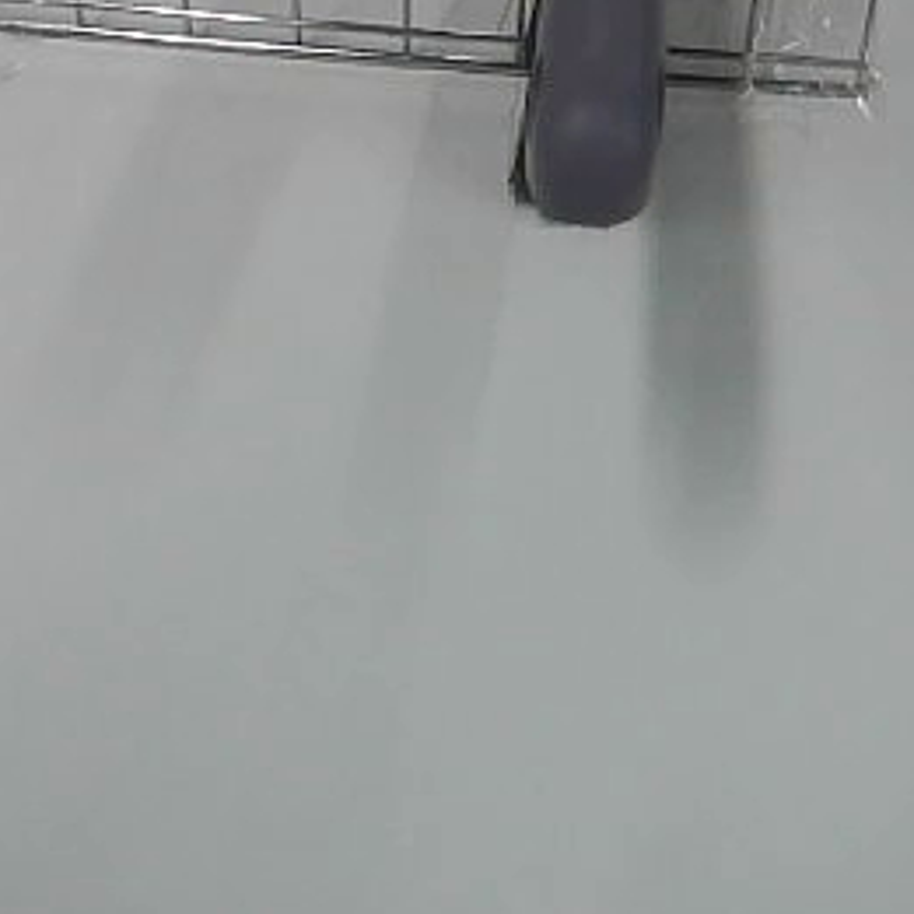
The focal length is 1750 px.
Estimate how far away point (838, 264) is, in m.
0.517
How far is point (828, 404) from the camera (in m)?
0.482
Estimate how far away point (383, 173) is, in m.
0.542
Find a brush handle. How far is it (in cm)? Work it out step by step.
Position in the image: (597, 15)
Opposite edges: (532, 24), (664, 40)
Size in the image = √((664 - 532)² + (40 - 24)²) = 133 px
True size ≈ 2.9 cm
Depth = focal length × true size / size in the image = 1750 × 2.9 / 133 = 38.2 cm
